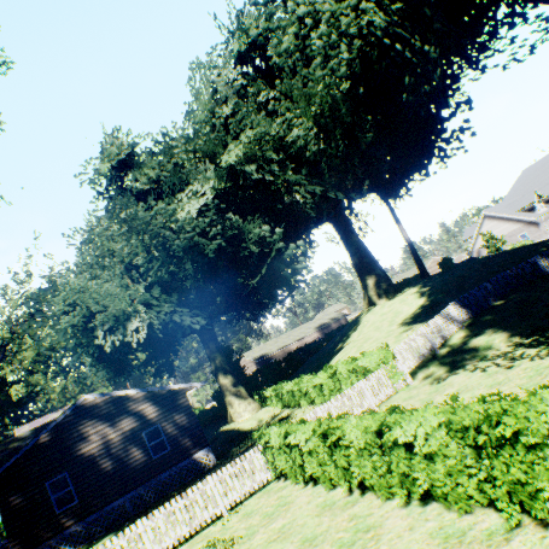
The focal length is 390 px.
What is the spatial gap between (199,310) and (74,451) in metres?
13.0

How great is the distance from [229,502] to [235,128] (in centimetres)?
2795

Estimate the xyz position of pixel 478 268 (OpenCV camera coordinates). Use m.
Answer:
(16.16, -0.39, 31.79)

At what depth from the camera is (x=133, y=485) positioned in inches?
768

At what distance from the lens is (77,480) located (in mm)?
18610

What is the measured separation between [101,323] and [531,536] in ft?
89.5

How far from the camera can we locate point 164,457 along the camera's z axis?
2066 centimetres

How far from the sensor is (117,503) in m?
19.0

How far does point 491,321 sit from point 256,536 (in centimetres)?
1572

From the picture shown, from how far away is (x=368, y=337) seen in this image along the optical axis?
30.4 metres

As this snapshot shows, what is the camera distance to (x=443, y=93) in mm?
24418

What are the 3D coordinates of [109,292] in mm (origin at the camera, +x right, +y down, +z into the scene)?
(-11337, 1274, 25730)

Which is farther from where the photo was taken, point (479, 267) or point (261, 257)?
point (479, 267)

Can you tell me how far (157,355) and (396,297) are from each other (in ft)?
76.4

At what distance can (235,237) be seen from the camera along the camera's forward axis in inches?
1063

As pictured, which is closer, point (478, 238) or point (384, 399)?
point (384, 399)

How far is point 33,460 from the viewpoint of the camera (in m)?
18.2

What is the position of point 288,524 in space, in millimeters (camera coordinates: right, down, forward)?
(350, 6497, 9720)

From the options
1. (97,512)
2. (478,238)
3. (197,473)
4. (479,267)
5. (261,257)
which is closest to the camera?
(97,512)

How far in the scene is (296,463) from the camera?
37.3 ft

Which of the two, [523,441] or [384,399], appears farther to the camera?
[384,399]

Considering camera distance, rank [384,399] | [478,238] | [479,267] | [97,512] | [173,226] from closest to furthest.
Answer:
[384,399] < [97,512] < [173,226] < [479,267] < [478,238]

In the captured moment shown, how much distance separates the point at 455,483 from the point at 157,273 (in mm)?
24655
